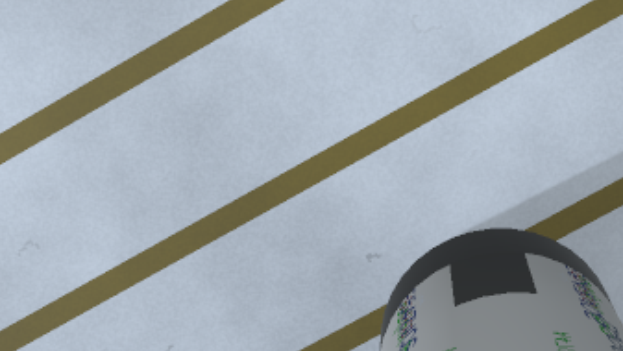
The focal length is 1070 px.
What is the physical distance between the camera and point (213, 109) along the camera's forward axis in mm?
229

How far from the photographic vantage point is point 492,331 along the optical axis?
0.181 meters

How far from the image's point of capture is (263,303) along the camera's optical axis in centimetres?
24.0

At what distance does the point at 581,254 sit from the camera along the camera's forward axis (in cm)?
23.1

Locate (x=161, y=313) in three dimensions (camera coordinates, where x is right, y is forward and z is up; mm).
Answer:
(-33, 243, -30)

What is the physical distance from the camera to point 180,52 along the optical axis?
0.226 meters

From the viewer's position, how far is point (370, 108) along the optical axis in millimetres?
226

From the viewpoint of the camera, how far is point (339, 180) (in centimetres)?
23.1

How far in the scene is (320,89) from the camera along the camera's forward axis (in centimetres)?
22.6

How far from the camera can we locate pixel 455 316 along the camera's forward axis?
0.634ft
